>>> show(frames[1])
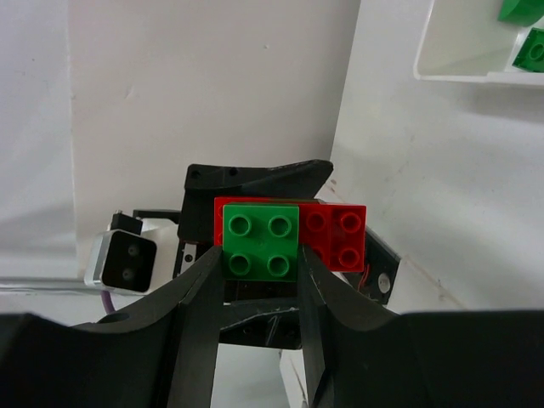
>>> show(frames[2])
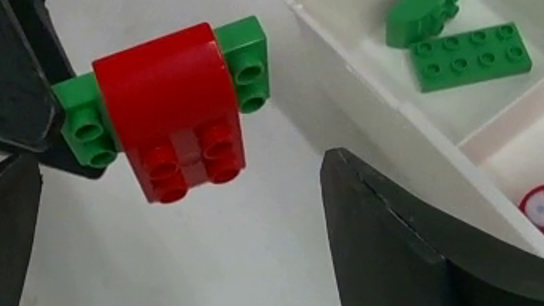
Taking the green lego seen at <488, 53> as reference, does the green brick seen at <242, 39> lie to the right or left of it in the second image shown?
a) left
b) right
a
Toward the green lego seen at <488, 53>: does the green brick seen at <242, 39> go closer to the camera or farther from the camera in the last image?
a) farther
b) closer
a
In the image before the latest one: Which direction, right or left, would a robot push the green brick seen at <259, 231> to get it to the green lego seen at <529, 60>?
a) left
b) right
b
